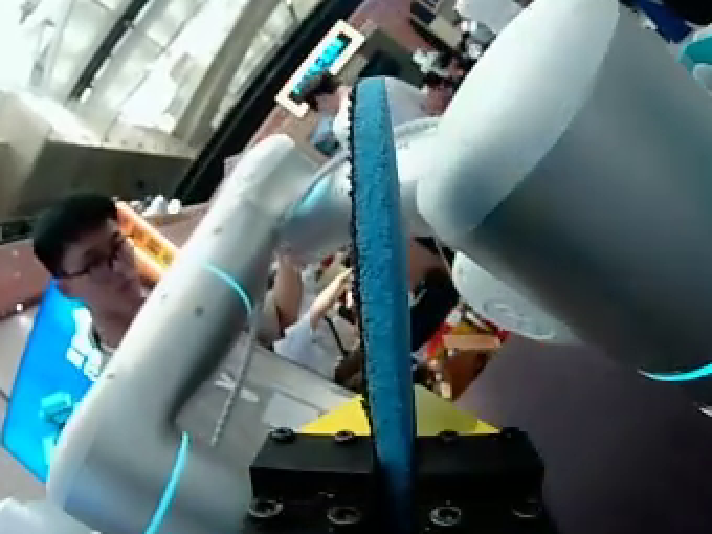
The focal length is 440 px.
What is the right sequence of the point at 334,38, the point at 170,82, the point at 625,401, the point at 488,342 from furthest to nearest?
the point at 334,38
the point at 170,82
the point at 488,342
the point at 625,401

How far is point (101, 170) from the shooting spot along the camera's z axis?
5532 mm

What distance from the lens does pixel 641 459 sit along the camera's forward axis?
1.399 ft

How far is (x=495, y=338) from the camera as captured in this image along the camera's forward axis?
1986 millimetres

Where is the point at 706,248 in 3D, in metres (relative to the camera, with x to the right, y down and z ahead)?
(0.087, -0.003, 0.085)

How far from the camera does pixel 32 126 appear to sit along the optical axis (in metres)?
4.083

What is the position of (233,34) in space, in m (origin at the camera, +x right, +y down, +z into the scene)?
(-2.052, -3.654, 6.179)

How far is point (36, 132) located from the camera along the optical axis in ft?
13.586

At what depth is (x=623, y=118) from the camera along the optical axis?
8.1cm

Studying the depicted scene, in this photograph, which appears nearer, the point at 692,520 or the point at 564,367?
the point at 692,520

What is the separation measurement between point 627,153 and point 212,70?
7.515m

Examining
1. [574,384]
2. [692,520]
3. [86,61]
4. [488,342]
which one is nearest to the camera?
[692,520]

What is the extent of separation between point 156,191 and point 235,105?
207.6 cm

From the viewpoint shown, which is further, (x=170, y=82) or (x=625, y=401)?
(x=170, y=82)

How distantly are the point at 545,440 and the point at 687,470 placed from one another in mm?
273

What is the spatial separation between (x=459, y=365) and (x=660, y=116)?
1.986 meters

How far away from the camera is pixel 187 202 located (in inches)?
303.52

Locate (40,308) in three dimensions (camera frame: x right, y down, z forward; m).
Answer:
(-1.072, 0.167, 1.214)

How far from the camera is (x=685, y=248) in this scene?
8.6 centimetres

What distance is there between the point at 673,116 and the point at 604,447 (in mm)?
566

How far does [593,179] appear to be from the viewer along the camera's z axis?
0.086m

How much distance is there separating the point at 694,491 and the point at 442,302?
7.327ft

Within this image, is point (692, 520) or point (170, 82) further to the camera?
point (170, 82)
